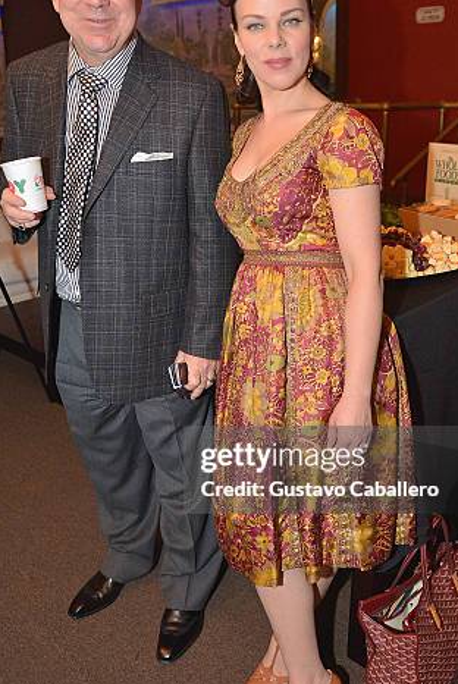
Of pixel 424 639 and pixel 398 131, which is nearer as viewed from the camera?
pixel 424 639

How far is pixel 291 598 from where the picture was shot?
1.45m

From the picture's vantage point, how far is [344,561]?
1.43 metres

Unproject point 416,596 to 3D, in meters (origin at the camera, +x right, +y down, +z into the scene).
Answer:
(0.45, 0.61, 1.66)

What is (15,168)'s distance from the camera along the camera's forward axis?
1.40 meters

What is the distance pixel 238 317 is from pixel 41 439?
195 cm

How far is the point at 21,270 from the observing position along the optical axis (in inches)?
178

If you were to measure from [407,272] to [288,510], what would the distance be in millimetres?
892

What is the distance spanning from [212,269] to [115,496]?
78cm

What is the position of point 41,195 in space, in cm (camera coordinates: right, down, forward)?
(-39, -31, 144)

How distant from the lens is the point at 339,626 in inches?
77.1

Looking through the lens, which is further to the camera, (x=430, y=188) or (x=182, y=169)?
(x=430, y=188)

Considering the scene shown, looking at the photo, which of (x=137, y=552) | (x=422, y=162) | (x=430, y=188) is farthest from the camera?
(x=422, y=162)

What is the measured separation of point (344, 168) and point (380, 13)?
5042 millimetres

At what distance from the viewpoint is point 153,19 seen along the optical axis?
728 cm

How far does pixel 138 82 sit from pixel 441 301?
0.97 m

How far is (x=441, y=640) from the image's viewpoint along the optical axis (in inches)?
61.9

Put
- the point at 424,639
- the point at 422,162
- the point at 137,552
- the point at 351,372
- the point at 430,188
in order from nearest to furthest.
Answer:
1. the point at 351,372
2. the point at 424,639
3. the point at 137,552
4. the point at 430,188
5. the point at 422,162

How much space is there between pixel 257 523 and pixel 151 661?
701 millimetres

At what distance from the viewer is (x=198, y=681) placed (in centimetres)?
177

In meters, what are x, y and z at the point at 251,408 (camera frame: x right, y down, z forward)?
(0.05, 0.13, 1.37)

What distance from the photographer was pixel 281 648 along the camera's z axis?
1.51 m
